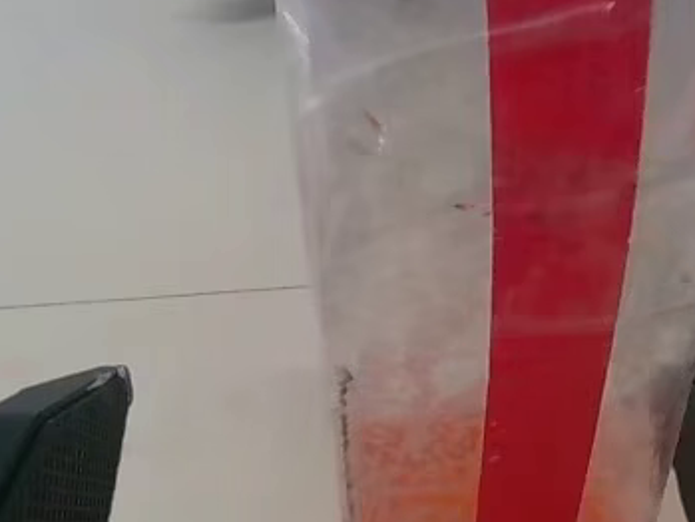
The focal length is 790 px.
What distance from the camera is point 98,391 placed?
8.9 centimetres

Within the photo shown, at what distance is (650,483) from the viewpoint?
94mm

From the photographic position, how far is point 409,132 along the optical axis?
0.230ft

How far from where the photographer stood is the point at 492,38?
0.07m

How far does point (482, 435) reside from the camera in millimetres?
87

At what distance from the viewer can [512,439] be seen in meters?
0.09

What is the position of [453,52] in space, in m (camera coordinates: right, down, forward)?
(0.009, -0.018, 0.068)

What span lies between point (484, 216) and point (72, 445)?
47 millimetres

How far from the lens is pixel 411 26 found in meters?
0.07

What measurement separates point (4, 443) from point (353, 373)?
0.04m

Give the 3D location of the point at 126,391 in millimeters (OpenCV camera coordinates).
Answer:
(-28, 17, 100)

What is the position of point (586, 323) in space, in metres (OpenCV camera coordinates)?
(0.024, 0.006, 0.080)

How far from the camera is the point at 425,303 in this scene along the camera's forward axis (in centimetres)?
8.1

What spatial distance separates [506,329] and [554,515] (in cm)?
2.7

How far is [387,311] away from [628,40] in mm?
34

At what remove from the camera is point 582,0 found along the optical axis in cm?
6.5
